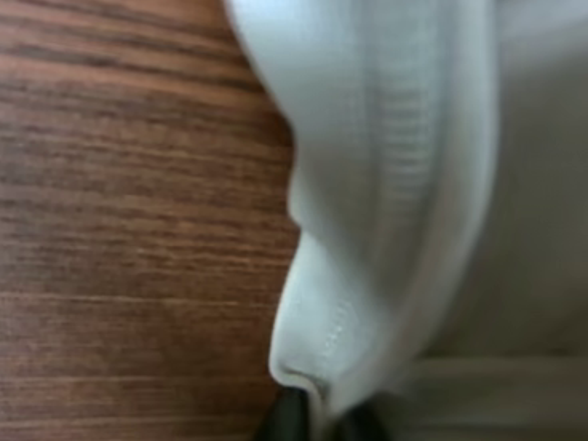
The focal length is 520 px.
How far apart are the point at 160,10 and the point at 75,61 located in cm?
1.3

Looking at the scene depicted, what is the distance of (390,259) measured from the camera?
85mm

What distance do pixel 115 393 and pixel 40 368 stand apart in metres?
0.013

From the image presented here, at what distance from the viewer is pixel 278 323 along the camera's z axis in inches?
3.59

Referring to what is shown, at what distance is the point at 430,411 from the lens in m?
0.096

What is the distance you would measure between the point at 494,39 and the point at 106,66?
0.180ft

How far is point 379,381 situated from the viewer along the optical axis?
9.1 cm

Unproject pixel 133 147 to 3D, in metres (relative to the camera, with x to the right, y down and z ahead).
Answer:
(-0.022, -0.010, 0.075)

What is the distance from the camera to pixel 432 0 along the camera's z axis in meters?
0.072

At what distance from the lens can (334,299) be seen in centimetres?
8.8

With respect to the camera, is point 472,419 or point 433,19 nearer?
point 433,19

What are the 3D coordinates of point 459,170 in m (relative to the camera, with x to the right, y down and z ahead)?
(0.026, -0.008, 0.081)

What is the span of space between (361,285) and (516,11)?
0.048m

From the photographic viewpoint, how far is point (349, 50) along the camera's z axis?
75mm

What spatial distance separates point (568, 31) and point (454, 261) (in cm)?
4.0

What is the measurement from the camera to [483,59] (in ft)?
0.248

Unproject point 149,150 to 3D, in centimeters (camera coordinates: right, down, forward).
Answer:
(-2.0, -1.0, 7.6)

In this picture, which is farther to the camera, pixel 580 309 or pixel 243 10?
pixel 580 309

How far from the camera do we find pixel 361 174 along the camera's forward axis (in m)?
0.081
